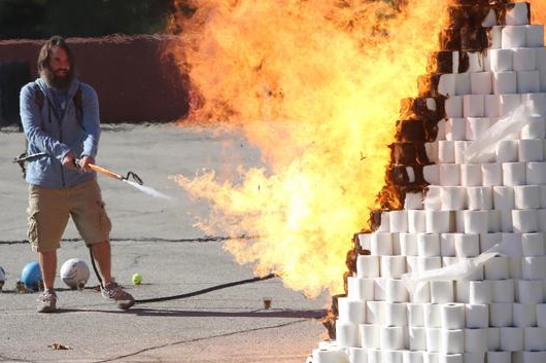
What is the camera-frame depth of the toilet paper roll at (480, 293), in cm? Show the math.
Opposite edges: (480, 280), (480, 304)
Real size across the view: about 11.2 cm
Size in the image = 304 - 280 = 24 px
Focal length: about 2970 px
Distance from the camera = focal length * real size / size in the image = 2970 * 11.2 / 24 = 1386.0 cm
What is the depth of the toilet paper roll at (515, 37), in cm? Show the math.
Opposite edges: (501, 37), (526, 37)
Real size across the view: about 12.4 cm
Size in the image = 526 - 501 = 25 px
Distance from the camera = focal length * real size / size in the image = 2970 * 12.4 / 25 = 1473.1 cm
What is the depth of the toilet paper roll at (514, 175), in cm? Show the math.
Opposite edges: (513, 162), (513, 186)
Real size across the view: about 11.5 cm
Size in the image = 186 - 162 = 24 px
Distance from the camera = focal length * real size / size in the image = 2970 * 11.5 / 24 = 1423.1 cm
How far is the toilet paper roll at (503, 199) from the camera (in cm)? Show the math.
Opposite edges: (503, 186), (503, 210)
Real size across the view: about 11.7 cm
Size in the image = 210 - 186 = 24 px
Distance from the camera = focal length * real size / size in the image = 2970 * 11.7 / 24 = 1447.9 cm
